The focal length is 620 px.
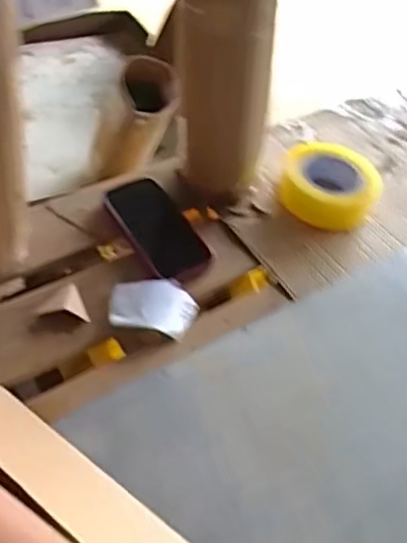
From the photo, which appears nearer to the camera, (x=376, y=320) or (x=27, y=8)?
(x=27, y=8)

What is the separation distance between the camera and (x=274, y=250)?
2.550 feet

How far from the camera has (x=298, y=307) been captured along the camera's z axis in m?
0.718

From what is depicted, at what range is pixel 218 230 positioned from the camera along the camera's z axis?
31.28 inches

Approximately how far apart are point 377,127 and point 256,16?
1.420 ft

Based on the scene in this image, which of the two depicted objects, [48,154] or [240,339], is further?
[48,154]

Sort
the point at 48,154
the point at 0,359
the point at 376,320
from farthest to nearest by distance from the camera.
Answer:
the point at 48,154, the point at 376,320, the point at 0,359

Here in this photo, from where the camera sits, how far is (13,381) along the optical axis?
2.089ft

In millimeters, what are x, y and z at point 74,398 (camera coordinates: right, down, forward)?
(-125, 122, 614)

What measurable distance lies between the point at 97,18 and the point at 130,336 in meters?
1.169

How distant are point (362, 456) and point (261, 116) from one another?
14.65 inches

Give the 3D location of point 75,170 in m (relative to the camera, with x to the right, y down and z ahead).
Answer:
(-0.273, -0.216, 1.307)

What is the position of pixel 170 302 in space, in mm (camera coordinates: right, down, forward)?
(-36, 33, 687)

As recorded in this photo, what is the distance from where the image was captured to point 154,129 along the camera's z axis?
108.5cm

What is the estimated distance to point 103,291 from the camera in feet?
2.316

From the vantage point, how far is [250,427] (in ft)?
2.021

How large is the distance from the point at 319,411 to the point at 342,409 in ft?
0.082

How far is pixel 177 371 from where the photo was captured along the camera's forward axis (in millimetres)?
642

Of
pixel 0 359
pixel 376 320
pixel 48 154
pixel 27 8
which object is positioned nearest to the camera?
pixel 27 8

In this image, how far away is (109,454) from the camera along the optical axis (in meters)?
0.582

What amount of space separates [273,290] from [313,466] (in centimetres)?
20.7

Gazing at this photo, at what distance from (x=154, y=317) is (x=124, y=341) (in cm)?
4.0

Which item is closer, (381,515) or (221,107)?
(381,515)
